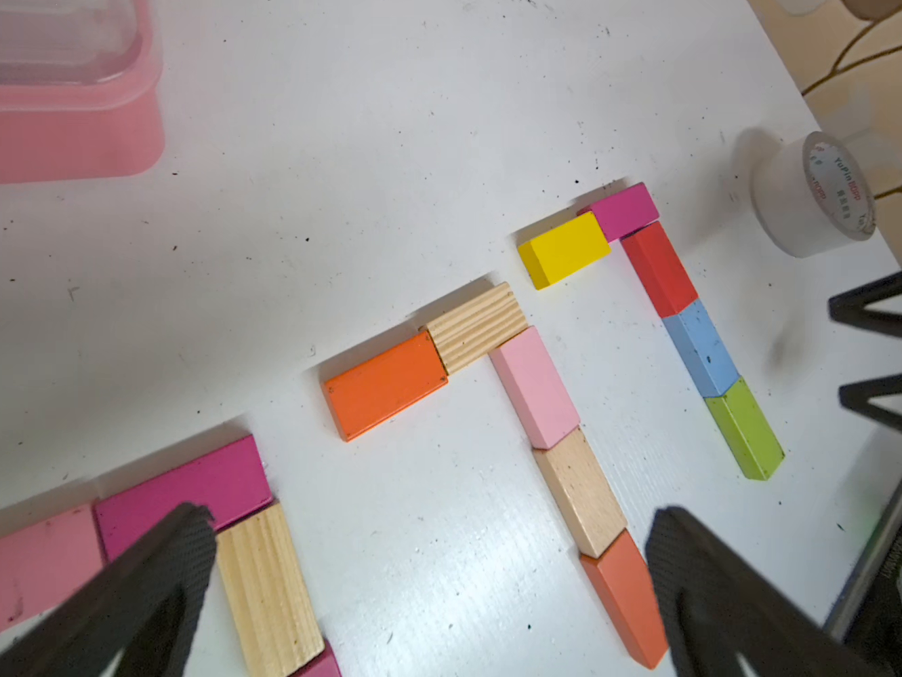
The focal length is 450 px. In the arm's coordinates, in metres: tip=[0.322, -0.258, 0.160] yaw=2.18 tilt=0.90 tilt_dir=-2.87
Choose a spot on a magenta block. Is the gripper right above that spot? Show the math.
Magenta block: pixel (221, 482)
Going straight down, the gripper lands at: (321, 489)
Error right in the image ≈ -0.045 m
Error up in the image ≈ 0.004 m
Image right, in the arm's axes = (cos(yaw), sin(yaw)) = (cos(2.18), sin(2.18)) = (-0.572, 0.820)
Image up, in the arm's axes = (-sin(yaw), cos(yaw)) = (-0.820, -0.572)
Move = error right × image right + error up × image up = -0.045 × (-0.572, 0.820) + 0.004 × (-0.820, -0.572) = (0.022, -0.039) m
Goal = tip + move = (0.322, -0.258) + (0.022, -0.039) = (0.344, -0.297) m
Distance to move = √(0.022² + (-0.039)²) = 0.045 m
Lined up (within 0.02 m)? 0.045 ≥ 0.02, so no
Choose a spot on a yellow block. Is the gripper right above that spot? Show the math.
Yellow block: pixel (568, 247)
Going straight down, the gripper lands at: (321, 489)
Error right in the image ≈ 0.144 m
Error up in the image ≈ 0.131 m
Image right, in the arm's axes = (cos(yaw), sin(yaw)) = (cos(2.18), sin(2.18)) = (-0.572, 0.820)
Image up, in the arm's axes = (-sin(yaw), cos(yaw)) = (-0.820, -0.572)
Move = error right × image right + error up × image up = 0.144 × (-0.572, 0.820) + 0.131 × (-0.820, -0.572) = (-0.190, 0.043) m
Goal = tip + move = (0.322, -0.258) + (-0.190, 0.043) = (0.132, -0.215) m
Distance to move = √((-0.190)² + 0.043²) = 0.195 m
Lined up (within 0.02 m)? 0.195 ≥ 0.02, so no
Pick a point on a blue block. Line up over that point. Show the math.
Blue block: pixel (690, 330)
Going straight down, the gripper lands at: (321, 489)
Error right in the image ≈ 0.247 m
Error up in the image ≈ 0.090 m
Image right, in the arm's axes = (cos(yaw), sin(yaw)) = (cos(2.18), sin(2.18)) = (-0.572, 0.820)
Image up, in the arm's axes = (-sin(yaw), cos(yaw)) = (-0.820, -0.572)
Move = error right × image right + error up × image up = 0.247 × (-0.572, 0.820) + 0.090 × (-0.820, -0.572) = (-0.215, 0.151) m
Goal = tip + move = (0.322, -0.258) + (-0.215, 0.151) = (0.107, -0.107) m
Distance to move = √((-0.215)² + 0.151²) = 0.263 m
Lined up before moving (within 0.02 m)? 0.263 ≥ 0.02, so no
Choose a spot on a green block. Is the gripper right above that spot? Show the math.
Green block: pixel (736, 412)
Going straight down, the gripper lands at: (321, 489)
Error right in the image ≈ 0.280 m
Error up in the image ≈ 0.038 m
Image right, in the arm's axes = (cos(yaw), sin(yaw)) = (cos(2.18), sin(2.18)) = (-0.572, 0.820)
Image up, in the arm's axes = (-sin(yaw), cos(yaw)) = (-0.820, -0.572)
Move = error right × image right + error up × image up = 0.280 × (-0.572, 0.820) + 0.038 × (-0.820, -0.572) = (-0.191, 0.208) m
Goal = tip + move = (0.322, -0.258) + (-0.191, 0.208) = (0.131, -0.050) m
Distance to move = √((-0.191)² + 0.208²) = 0.282 m
Lined up (within 0.02 m)? 0.282 ≥ 0.02, so no
